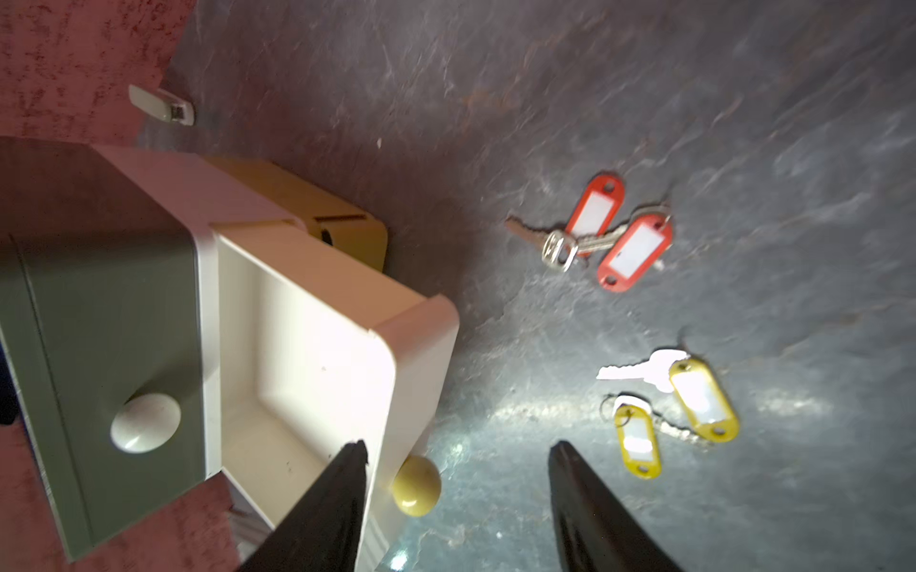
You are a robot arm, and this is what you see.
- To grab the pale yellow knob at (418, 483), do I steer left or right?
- Left.
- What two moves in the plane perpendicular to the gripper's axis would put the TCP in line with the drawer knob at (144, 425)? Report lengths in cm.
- Left 17.3 cm, down 6.1 cm.
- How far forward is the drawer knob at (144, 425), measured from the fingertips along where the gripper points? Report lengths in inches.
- ~2.5 in.
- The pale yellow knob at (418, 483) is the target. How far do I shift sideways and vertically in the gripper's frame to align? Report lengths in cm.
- Left 2.1 cm, down 9.1 cm.
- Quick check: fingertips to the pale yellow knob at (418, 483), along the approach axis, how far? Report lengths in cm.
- ~5.3 cm.
